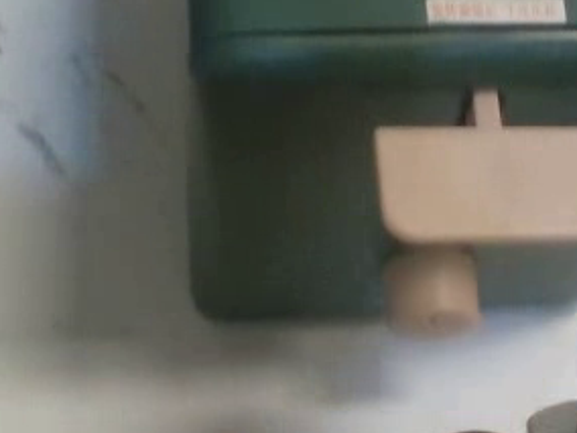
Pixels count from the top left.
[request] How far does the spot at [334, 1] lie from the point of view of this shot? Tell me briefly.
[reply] 10.1 inches from the camera.
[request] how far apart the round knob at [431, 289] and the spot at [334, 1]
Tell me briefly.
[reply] Best guess: 4.1 inches.
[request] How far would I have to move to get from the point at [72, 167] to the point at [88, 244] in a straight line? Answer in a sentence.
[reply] It comes to 1.1 inches.
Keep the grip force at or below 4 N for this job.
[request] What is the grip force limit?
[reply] 4 N
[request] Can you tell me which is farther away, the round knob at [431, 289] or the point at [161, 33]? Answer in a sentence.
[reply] That would be the point at [161, 33].
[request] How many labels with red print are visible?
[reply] There is one label with red print.
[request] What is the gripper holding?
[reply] The gripper doesn't appear to be holding anything.
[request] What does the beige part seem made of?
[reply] Plastic or wood
